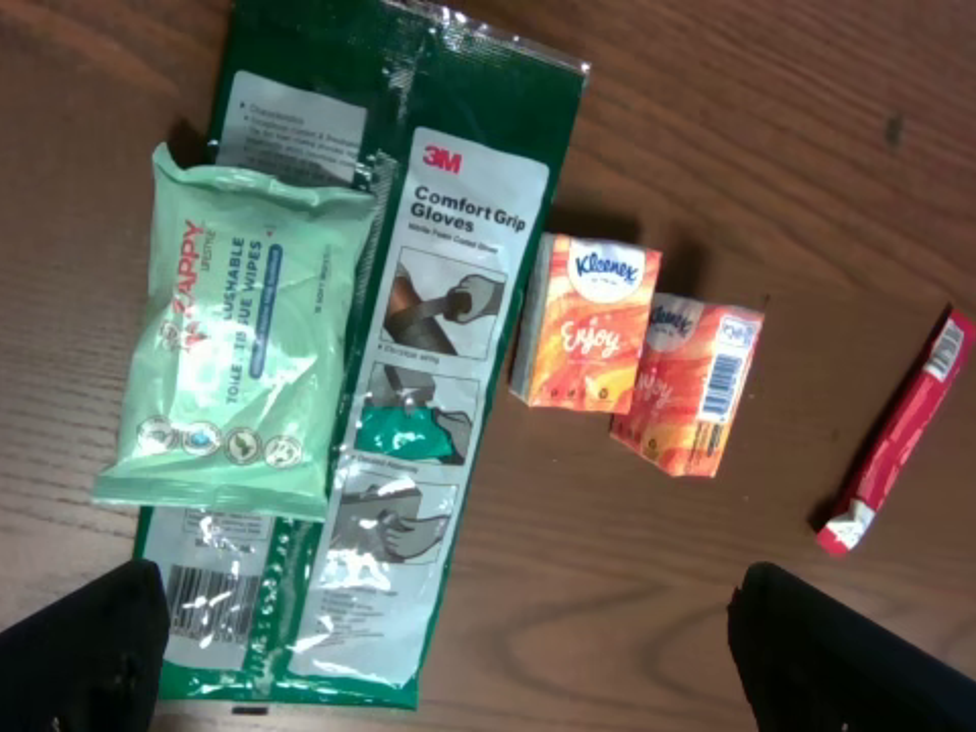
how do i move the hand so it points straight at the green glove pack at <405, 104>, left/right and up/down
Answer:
The planar move that aligns the end effector with the green glove pack at <405, 104> is 15 millimetres left and 51 millimetres up.
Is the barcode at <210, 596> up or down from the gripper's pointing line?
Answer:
To aim directly at the barcode at <210, 596>, the end effector must shift, in its own frame, down.
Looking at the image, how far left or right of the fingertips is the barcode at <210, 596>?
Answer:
Seen from the wrist camera, the barcode at <210, 596> is offset from the fingertips by 97 millimetres left.
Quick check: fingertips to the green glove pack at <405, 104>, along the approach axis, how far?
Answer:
To be level with the green glove pack at <405, 104>, the gripper must still advance 203 millimetres.
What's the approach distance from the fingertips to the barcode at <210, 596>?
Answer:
In the gripper's forward direction, the gap from the tips to the barcode at <210, 596> measures 133 millimetres.
